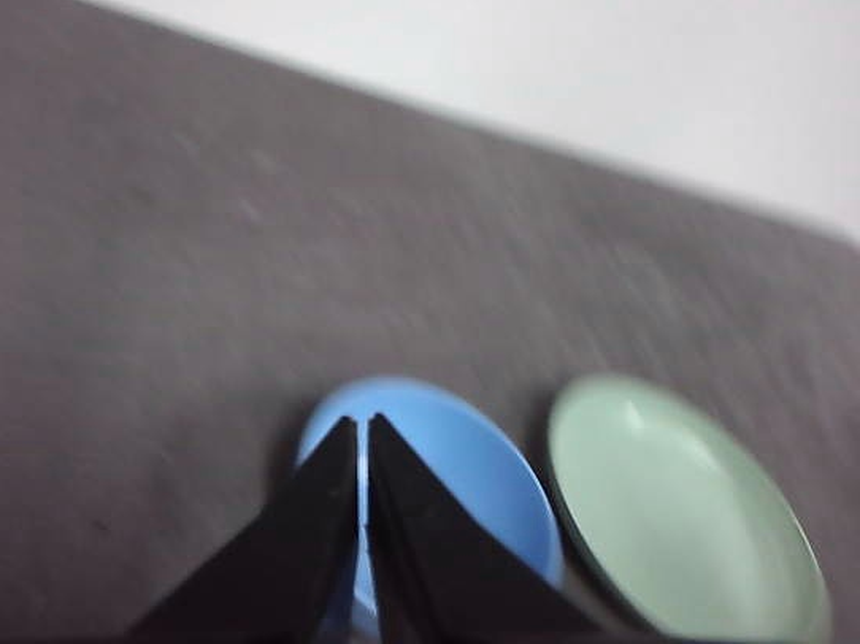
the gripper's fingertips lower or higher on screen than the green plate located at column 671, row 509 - Higher.
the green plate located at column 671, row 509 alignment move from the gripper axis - 20.5 cm right / 25.3 cm down.
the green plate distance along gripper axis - 29.1 cm.
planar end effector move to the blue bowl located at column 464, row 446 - 5.5 cm right / 16.6 cm down.
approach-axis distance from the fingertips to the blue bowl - 23.7 cm.
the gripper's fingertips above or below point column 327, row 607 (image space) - Above.
